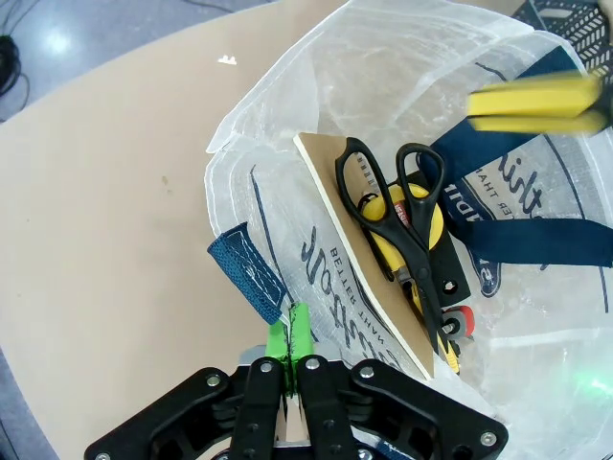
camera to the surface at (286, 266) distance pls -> About 158 mm
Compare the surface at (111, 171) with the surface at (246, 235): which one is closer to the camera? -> The surface at (246, 235)
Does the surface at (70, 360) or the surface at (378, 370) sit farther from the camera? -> The surface at (70, 360)
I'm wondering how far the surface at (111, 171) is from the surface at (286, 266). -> About 284 mm
